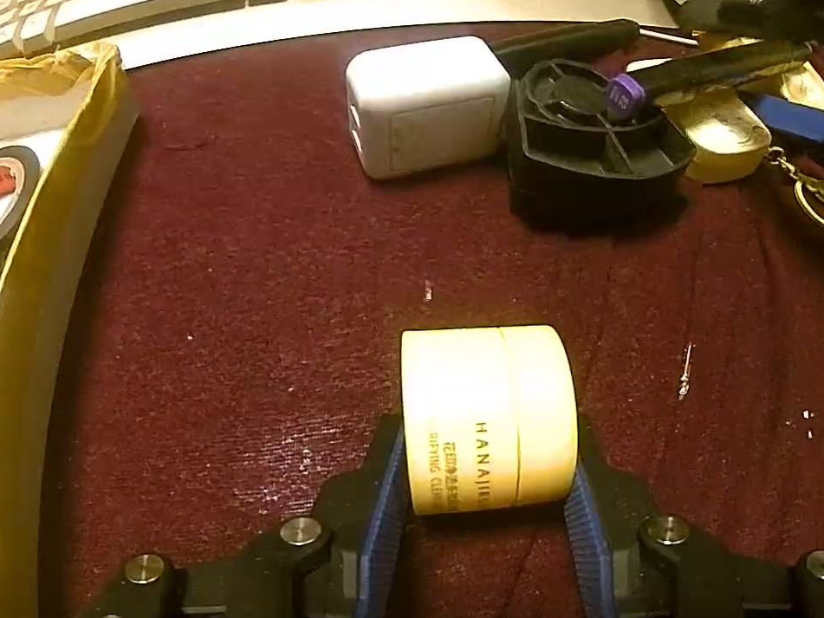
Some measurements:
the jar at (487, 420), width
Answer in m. 0.03 metres
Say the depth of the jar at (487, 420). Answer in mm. 103 millimetres
